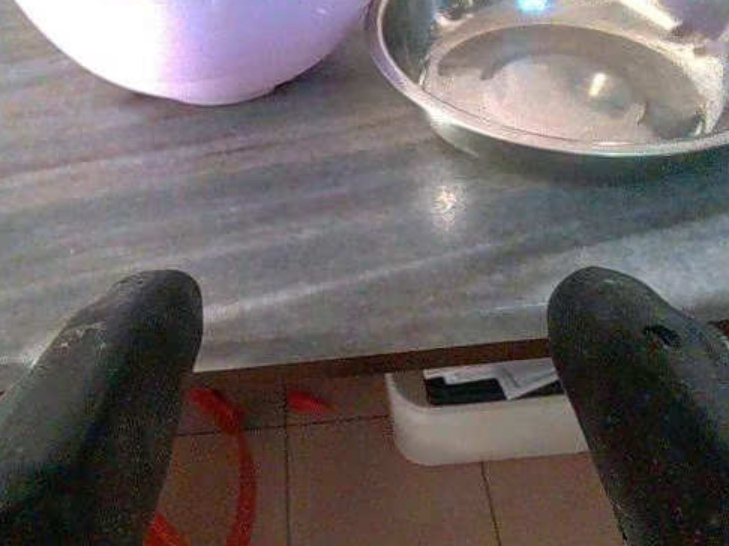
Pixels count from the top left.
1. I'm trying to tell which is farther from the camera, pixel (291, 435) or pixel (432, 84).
pixel (291, 435)
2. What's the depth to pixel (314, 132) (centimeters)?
About 21.3 cm.
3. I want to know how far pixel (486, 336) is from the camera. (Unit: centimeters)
16.7 cm.
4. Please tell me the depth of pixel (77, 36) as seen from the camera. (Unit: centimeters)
Roughly 17.7 cm from the viewpoint.
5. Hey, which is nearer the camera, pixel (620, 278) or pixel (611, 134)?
Going with pixel (620, 278).
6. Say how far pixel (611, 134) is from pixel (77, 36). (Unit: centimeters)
Roughly 17.4 cm in a straight line.
